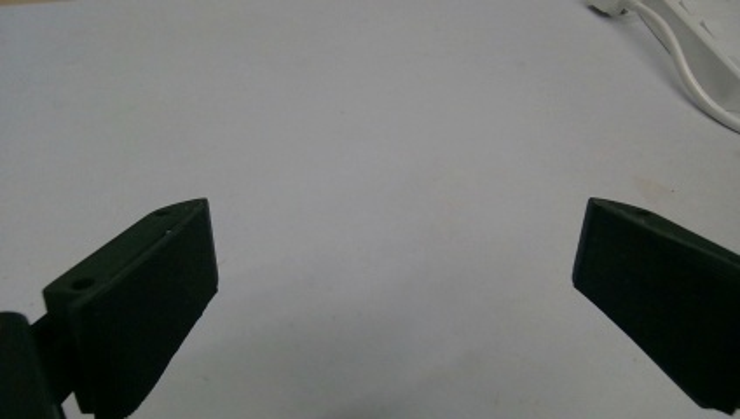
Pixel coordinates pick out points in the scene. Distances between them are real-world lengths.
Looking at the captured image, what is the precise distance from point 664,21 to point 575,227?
10.18 inches

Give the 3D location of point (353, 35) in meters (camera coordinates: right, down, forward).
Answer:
(-0.012, -0.140, 0.305)

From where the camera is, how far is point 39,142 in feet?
0.68

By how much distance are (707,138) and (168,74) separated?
0.37 metres

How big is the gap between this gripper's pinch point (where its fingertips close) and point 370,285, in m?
0.07

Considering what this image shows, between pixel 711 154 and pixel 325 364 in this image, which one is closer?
pixel 325 364

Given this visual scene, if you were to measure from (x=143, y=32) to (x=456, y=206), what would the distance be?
26.8 cm

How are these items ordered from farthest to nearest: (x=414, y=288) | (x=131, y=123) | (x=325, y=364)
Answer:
1. (x=131, y=123)
2. (x=414, y=288)
3. (x=325, y=364)

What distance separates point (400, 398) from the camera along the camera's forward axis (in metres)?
0.14

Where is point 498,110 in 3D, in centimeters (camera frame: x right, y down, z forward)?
(8.7, -6.6, 25.3)

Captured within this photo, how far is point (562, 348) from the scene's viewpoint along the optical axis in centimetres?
16.1

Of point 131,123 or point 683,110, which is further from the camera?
point 683,110

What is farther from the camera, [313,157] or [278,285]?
[313,157]

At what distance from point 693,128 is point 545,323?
0.21 m

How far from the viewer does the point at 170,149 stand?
21.1cm

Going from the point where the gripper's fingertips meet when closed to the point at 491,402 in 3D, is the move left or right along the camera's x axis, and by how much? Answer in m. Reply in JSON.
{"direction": "right", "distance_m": 0.037}

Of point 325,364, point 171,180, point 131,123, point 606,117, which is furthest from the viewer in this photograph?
point 606,117

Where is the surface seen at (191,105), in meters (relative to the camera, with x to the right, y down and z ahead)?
(-0.111, -0.065, 0.235)

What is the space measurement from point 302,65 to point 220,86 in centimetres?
5.9

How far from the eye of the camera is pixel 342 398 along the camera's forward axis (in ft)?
0.47

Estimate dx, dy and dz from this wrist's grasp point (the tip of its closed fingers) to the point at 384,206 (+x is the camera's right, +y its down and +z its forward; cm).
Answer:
(-0.2, -0.8, 8.4)

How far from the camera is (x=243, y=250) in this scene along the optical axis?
177 millimetres

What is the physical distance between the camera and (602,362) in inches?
6.21

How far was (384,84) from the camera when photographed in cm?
26.2

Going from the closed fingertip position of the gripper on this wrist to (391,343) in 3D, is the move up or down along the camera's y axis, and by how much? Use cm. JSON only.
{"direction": "down", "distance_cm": 4.9}

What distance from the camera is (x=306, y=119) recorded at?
23.3cm

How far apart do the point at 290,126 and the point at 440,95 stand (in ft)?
0.35
